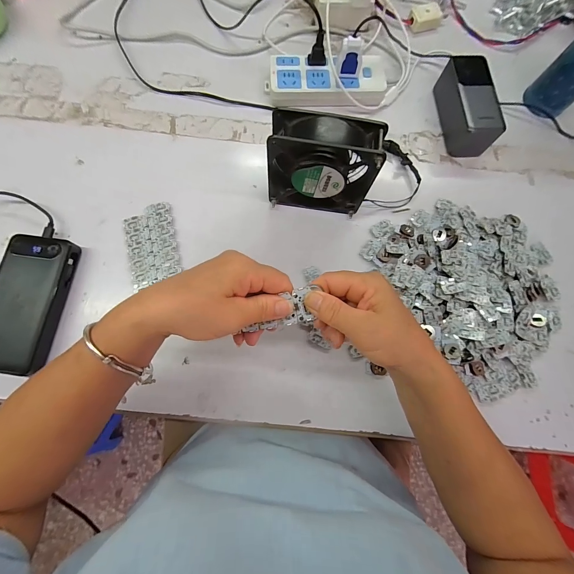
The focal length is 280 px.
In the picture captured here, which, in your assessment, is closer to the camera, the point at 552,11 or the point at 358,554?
the point at 358,554

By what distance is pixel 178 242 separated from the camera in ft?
1.194

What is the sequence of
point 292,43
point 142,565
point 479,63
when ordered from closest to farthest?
point 142,565 → point 479,63 → point 292,43

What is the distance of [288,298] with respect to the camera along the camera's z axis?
0.245 meters

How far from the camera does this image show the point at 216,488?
0.240 metres

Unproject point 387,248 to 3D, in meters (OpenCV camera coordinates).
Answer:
(0.129, -0.049, 0.361)

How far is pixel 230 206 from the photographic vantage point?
386 mm

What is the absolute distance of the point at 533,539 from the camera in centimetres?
21.9

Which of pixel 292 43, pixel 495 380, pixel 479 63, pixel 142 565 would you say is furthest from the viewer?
pixel 292 43

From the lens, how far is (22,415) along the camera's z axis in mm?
206

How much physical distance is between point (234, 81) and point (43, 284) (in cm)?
38.6

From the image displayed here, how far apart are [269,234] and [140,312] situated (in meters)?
0.216

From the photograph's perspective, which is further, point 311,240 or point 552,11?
point 552,11

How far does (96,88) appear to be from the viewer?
1.378ft

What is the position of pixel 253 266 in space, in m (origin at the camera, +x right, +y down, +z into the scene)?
(-0.027, -0.016, 0.224)

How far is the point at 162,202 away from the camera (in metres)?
0.377

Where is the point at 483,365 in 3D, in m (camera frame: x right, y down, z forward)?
(0.236, 0.095, 0.339)

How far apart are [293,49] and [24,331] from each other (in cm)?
54.8

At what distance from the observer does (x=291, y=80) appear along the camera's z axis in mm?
406

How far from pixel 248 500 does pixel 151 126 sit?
0.474m

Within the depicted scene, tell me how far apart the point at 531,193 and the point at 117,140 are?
603mm

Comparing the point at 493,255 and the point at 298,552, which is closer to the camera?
the point at 298,552

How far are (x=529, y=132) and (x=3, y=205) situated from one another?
2.472ft
